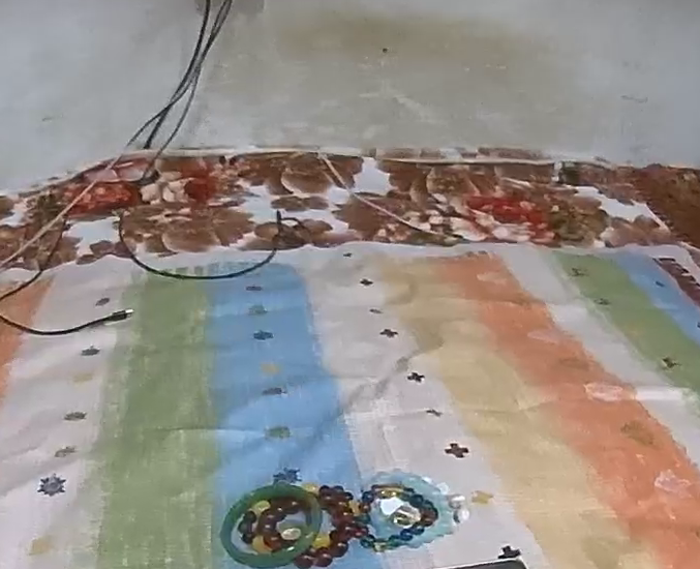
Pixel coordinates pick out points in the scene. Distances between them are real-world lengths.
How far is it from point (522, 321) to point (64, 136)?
84.2 cm

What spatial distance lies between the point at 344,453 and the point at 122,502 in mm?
182

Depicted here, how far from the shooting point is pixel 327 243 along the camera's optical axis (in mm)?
938

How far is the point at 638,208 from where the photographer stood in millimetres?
1110

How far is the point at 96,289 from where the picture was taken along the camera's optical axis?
779mm

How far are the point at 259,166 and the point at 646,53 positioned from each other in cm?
82.6

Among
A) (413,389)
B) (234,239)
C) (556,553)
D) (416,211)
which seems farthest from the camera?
(416,211)

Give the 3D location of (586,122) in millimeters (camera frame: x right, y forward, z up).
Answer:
(476, 1223, 353)

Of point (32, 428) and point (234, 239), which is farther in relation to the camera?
point (234, 239)

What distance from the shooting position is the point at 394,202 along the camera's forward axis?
3.453 feet

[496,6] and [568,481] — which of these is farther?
[496,6]

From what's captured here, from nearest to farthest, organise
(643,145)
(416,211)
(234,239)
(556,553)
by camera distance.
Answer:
1. (556,553)
2. (234,239)
3. (416,211)
4. (643,145)

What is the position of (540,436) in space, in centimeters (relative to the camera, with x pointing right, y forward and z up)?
(16.8, 52.8, -12.7)

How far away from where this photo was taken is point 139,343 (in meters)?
0.656

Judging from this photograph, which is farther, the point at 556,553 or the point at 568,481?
the point at 568,481

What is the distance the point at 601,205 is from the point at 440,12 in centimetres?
45.3

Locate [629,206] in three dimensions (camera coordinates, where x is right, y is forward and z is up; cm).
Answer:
(51.4, 110.9, 16.8)

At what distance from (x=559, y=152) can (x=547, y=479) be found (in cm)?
91.9

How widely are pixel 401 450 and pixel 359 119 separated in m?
0.785

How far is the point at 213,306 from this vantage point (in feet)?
2.418

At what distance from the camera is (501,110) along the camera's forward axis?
1190 millimetres

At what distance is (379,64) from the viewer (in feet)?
3.666

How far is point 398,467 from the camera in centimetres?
48.4
